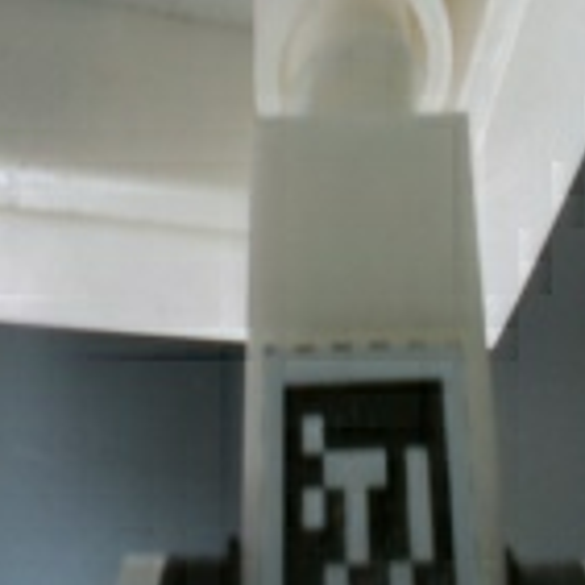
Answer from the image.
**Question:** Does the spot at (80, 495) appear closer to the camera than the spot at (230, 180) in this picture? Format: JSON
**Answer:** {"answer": false}

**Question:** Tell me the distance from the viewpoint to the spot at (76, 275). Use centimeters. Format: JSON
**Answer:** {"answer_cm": 13.1}

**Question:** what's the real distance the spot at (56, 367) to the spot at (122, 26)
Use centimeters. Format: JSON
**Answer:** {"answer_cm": 8.8}

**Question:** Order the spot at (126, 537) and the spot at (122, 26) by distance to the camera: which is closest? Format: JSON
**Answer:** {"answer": "spot at (122, 26)"}

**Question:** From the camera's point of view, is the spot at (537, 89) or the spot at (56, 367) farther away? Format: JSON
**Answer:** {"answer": "spot at (56, 367)"}

